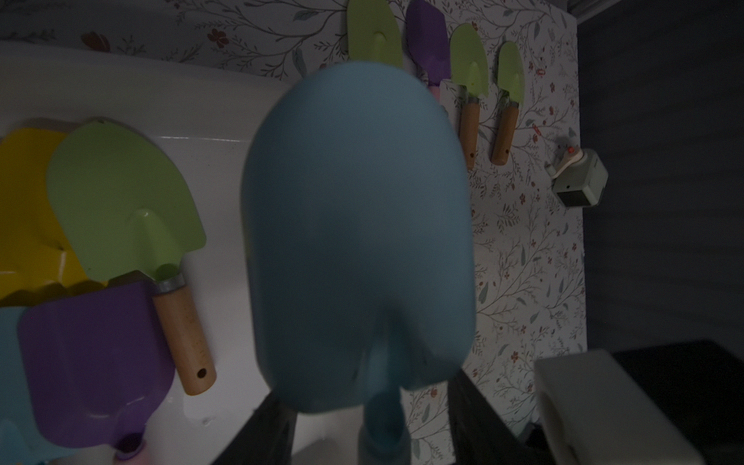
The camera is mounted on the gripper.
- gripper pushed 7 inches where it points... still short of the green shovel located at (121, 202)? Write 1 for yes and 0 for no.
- 0
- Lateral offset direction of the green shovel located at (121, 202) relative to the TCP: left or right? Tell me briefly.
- Left, as far as I can tell.
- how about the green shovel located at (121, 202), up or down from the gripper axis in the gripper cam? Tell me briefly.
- Needs to go up.
